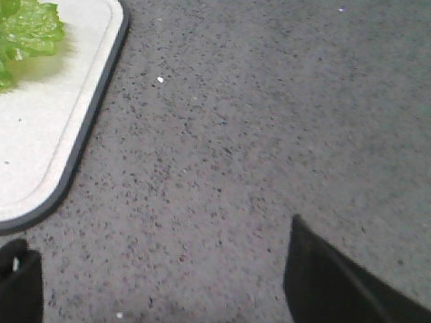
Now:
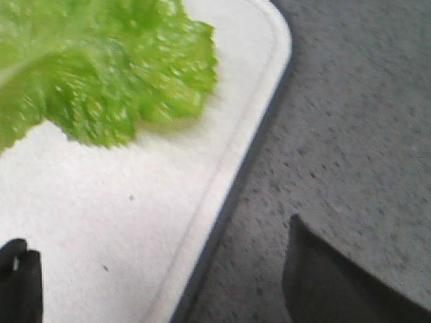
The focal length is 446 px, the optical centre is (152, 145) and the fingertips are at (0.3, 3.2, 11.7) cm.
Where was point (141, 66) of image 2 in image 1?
[9, 36]
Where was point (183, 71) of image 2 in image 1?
[40, 34]
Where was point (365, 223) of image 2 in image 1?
[194, 105]
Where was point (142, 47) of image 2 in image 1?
[8, 26]
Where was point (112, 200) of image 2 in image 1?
[5, 124]
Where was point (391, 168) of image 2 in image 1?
[208, 70]
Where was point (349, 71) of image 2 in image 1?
[171, 22]
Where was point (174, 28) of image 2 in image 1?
[30, 10]
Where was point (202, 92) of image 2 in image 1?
[55, 42]
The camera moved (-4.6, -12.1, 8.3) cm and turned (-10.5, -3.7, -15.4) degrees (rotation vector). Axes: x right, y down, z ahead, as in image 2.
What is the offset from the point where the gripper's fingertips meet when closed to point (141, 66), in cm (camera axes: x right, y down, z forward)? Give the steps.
Match in image 1: (9, 36)
Lens distortion: small
With the camera's turn undone = (9, 36) rotated by (10.5, 3.7, 15.4) degrees = (78, -85)
Disparity in y = -85 - 66 = -151 px
Pixels from centre = -85 - 145 = -230 px
Depth = (focal length × move down - pixels from centre × move ahead) / disparity = (446 × (-12.1) - (-230) × 8.3) / (-151) = (-5396.6 - (-1909)) / (-151) = -3487.6 / (-151) = 23.1 cm
Right of the camera = (x - centre x) × depth / focal length = (141 - 152) × 23.1 / 446 = -0.6 cm
Down from the camera = (y - centre y) × depth / focal length = (66 - 145) × 23.1 / 446 = -4.1 cm
Offset = (right, down, depth) - fingertips = (-0.6, -4.1, 23.1) - (0.3, 3.2, 11.7) = (-0.9, -7.3, 11.4) cm
Between the fingers? no
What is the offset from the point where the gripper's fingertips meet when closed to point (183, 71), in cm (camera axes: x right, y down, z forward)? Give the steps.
Match in image 1: (40, 34)
Lens distortion: small
With the camera's turn undone = (40, 34) rotated by (10.5, 3.7, 15.4) degrees = (110, -79)
Disparity in y = -79 - 71 = -150 px
Pixels from centre = -79 - 145 = -224 px
Depth = (focal length × move down - pixels from centre × move ahead) / disparity = (446 × (-12.1) - (-224) × 8.3) / (-150) = (-5396.6 - (-1859.2)) / (-150) = -3537.4 / (-150) = 23.6 cm
Right of the camera = (x - centre x) × depth / focal length = (183 - 152) × 23.6 / 446 = 1.6 cm
Down from the camera = (y - centre y) × depth / focal length = (71 - 145) × 23.6 / 446 = -3.9 cm
Offset = (right, down, depth) - fingertips = (1.6, -3.9, 23.6) - (0.3, 3.2, 11.7) = (1.3, -7.1, 11.9) cm
Between the fingers? no
